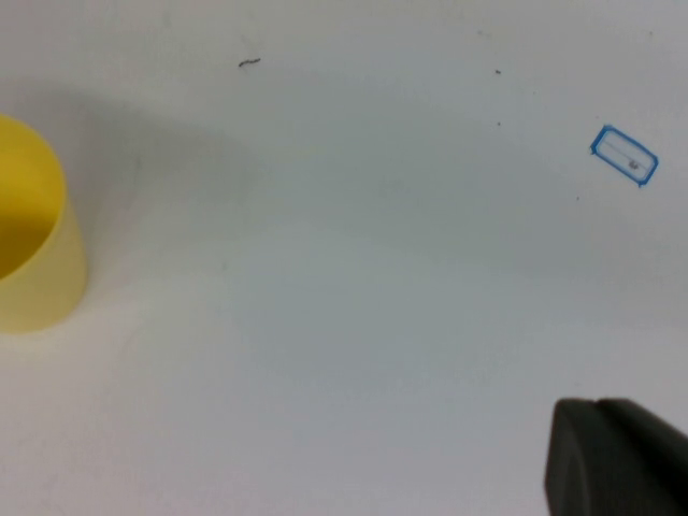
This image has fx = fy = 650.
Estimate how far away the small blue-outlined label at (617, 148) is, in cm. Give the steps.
True size: about 4.0 cm
Edge pixels: (598, 135), (653, 174)
Size in pixels = sqrt((653 - 598)^2 + (174 - 135)^2) = 67 px
Depth = focal length * true size / size in pixels = 650 * 4.0 / 67 = 38.8 cm
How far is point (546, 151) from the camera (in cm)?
38.8
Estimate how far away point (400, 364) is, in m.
0.336
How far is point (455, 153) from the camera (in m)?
0.382
